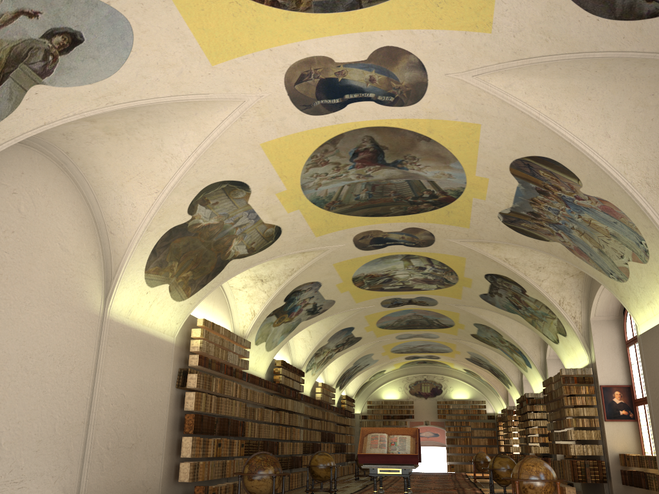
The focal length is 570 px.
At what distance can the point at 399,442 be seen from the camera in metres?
12.0

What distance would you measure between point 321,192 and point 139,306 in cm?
494

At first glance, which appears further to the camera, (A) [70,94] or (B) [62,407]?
(B) [62,407]

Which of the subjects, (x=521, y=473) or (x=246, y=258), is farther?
(x=246, y=258)

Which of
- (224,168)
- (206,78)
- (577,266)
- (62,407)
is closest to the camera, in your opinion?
(206,78)

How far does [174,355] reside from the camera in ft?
47.9

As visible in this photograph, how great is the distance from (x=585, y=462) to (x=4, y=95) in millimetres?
16120

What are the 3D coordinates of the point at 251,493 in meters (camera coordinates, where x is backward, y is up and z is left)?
(-12.54, -5.16, 1.72)

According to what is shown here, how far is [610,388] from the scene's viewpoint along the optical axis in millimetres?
16327

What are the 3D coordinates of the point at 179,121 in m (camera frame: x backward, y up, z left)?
(-10.15, 2.43, 2.66)

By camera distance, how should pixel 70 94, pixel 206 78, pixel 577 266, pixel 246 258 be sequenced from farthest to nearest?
pixel 246 258, pixel 577 266, pixel 206 78, pixel 70 94

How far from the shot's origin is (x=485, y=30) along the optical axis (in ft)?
26.7

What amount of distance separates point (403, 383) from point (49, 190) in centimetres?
3559

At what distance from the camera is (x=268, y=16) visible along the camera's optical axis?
8.21 metres

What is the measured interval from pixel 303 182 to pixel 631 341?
10.4m

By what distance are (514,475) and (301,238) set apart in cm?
800

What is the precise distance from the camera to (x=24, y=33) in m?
7.16

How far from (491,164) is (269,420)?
1288 cm

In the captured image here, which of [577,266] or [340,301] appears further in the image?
[340,301]

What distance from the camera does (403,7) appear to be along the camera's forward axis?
26.4ft

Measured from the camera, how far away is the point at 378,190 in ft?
45.6

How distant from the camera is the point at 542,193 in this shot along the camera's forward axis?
1193 centimetres

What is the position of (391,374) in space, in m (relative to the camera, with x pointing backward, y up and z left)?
(-42.93, -8.75, -4.67)
